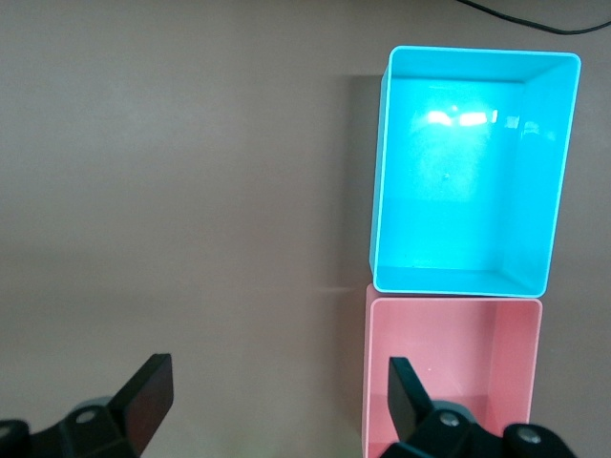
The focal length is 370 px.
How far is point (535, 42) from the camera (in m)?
0.550
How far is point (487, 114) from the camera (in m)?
0.570
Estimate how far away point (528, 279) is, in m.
0.542
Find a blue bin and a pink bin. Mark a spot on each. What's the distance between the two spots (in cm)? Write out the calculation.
Blue bin: at (474, 134), depth ≈ 57.5 cm
Pink bin: at (470, 347), depth ≈ 62.8 cm
Offset across the image ≈ 35.2 cm
Depth offset = 62.8 - 57.5 = 5.3 cm
Total distance = sqrt(offset across the image^2 + depth offset^2) = sqrt(35.2^2 + 5.3^2) = 35.6 cm
